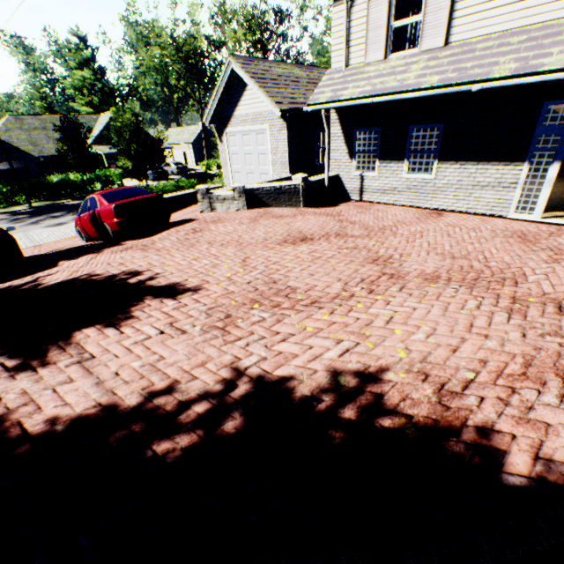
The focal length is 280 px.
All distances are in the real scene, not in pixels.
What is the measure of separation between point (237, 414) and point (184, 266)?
415cm

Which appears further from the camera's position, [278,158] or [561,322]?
[278,158]

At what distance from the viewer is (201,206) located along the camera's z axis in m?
10.4

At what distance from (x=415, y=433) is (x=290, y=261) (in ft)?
13.4

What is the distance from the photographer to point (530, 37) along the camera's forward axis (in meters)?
6.60

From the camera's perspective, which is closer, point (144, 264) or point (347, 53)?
point (144, 264)

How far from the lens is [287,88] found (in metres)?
13.0

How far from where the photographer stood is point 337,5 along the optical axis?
9.28 m

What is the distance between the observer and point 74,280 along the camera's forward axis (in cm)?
604

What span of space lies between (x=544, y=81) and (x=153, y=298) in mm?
9165

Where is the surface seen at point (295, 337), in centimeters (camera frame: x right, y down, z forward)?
(19, 76, 387)

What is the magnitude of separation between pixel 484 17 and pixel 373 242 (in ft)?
21.1

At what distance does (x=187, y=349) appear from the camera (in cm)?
379

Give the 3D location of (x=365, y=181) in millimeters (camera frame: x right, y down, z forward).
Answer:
(3244, -3896, 10984)

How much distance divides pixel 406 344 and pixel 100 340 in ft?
14.1

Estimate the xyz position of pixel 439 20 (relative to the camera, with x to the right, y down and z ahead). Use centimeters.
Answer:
(428, -712, 768)

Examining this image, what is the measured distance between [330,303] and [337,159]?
8.76m

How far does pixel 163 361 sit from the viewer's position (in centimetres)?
361

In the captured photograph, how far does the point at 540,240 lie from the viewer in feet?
22.7

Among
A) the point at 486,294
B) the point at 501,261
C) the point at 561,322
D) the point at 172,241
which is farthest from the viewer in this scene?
the point at 172,241

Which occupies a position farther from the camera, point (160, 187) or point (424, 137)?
point (160, 187)

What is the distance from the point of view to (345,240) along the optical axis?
729cm

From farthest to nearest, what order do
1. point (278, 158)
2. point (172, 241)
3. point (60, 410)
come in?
1. point (278, 158)
2. point (172, 241)
3. point (60, 410)
